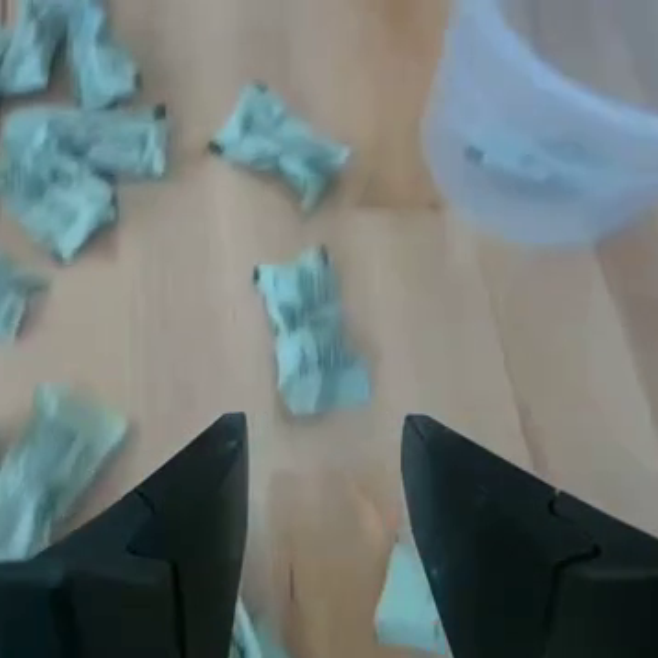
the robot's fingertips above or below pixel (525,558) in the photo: above
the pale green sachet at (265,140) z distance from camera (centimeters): 22.3
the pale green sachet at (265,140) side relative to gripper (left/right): left
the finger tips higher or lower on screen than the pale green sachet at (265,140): lower
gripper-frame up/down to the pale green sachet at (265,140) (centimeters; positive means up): +4.8
